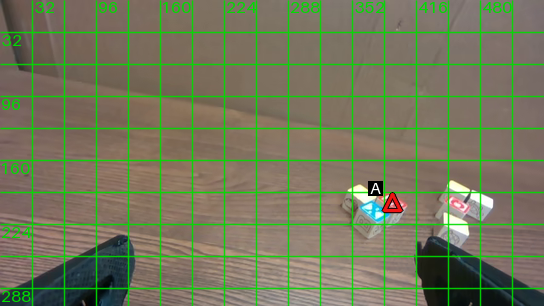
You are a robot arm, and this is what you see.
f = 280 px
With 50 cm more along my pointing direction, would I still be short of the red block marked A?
no
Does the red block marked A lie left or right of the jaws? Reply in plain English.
Right, that's it.
